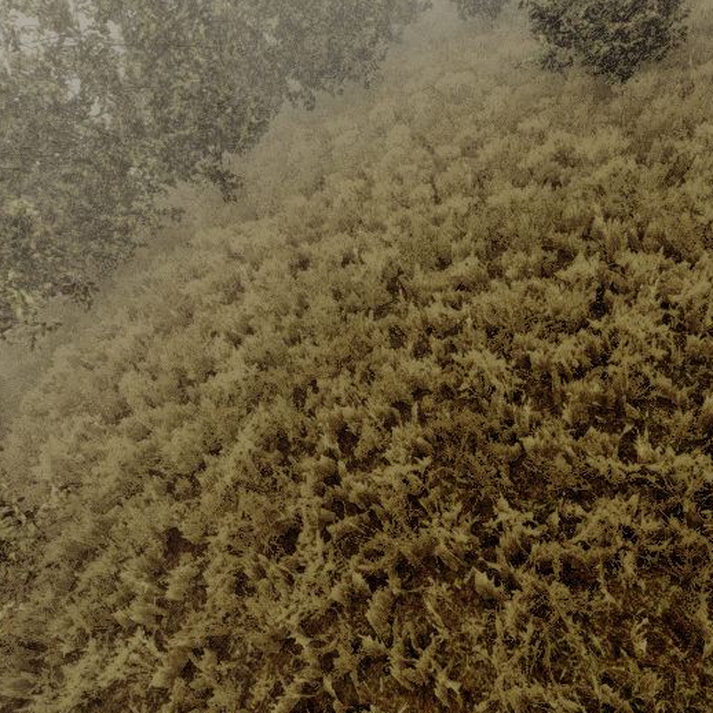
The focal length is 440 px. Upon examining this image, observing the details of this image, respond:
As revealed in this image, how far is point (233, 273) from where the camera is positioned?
8.32m

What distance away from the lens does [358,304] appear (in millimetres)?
6355

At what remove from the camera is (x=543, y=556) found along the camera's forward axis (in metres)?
3.44

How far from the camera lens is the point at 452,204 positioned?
692 centimetres

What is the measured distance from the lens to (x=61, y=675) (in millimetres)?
4335

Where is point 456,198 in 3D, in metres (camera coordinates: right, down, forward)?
(1.56, -2.50, 6.81)

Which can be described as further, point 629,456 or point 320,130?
point 320,130

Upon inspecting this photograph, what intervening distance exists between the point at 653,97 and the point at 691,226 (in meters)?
4.00

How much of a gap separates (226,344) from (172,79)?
5953 millimetres

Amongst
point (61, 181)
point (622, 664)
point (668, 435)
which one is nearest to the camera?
point (622, 664)

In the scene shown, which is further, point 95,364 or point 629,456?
point 95,364

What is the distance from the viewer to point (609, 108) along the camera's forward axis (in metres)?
7.75

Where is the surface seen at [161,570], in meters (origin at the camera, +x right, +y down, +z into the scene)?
(-2.05, 2.22, 4.73)

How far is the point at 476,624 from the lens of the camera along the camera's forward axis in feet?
11.6

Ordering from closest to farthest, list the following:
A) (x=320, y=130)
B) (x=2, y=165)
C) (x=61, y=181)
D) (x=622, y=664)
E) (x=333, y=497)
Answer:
(x=622, y=664) < (x=333, y=497) < (x=2, y=165) < (x=61, y=181) < (x=320, y=130)

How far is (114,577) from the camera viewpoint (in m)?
4.64

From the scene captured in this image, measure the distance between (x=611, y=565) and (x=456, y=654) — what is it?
1.33 m

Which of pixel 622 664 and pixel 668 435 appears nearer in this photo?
pixel 622 664

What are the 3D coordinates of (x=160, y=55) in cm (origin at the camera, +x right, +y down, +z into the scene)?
(-375, -575, 791)

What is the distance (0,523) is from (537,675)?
4802mm

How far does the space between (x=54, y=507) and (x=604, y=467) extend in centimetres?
515

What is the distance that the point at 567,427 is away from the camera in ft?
14.2

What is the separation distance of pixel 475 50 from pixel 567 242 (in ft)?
32.7
